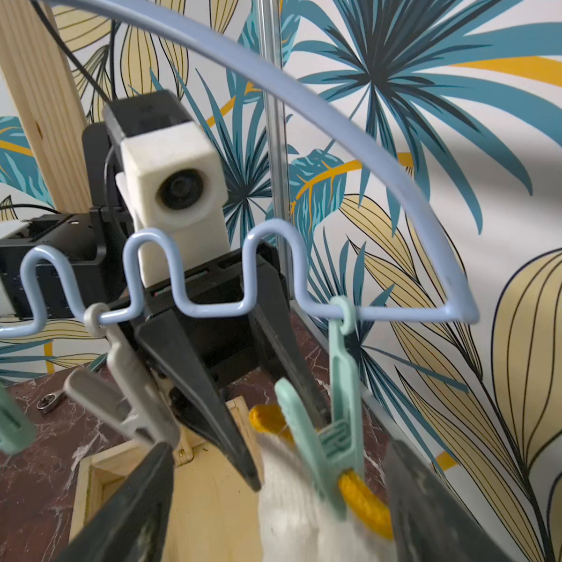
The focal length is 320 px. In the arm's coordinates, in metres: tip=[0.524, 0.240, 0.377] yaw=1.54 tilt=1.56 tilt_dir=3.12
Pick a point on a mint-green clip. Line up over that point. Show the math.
Mint-green clip: pixel (329, 449)
Spot straight below the gripper: (281, 551)
Offset right in the picture: about 0.019 m
Offset up in the picture: about 0.020 m
Picture right, in the arm's axes = (cos(yaw), sin(yaw)) = (cos(1.54), sin(1.54)) = (0.031, 1.000)
Picture up, in the arm's axes = (-sin(yaw), cos(yaw)) = (-1.000, 0.031)
Move = offset right * picture right + offset up * picture up = 0.019 * (0.031, 1.000) + 0.020 * (-1.000, 0.031) = (-0.019, 0.020) m
New position = tip + move = (0.524, 0.240) + (-0.019, 0.020) = (0.505, 0.260) m
Length of the move = sqrt((-0.019)^2 + 0.020^2) = 0.028 m
Lined up to begin with (within 0.02 m)? 0.028 >= 0.02, so no
